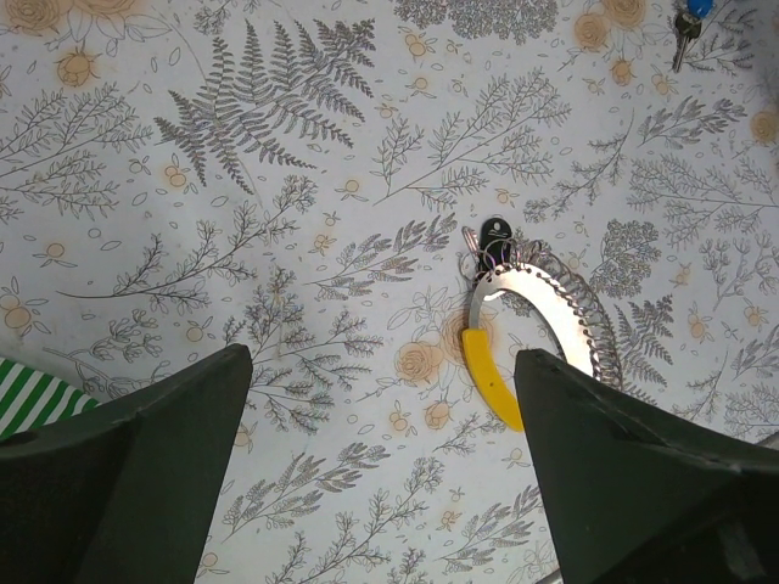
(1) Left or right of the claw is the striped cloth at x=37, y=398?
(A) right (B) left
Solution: (B)
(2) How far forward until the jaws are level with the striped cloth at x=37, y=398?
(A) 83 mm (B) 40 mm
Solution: (B)
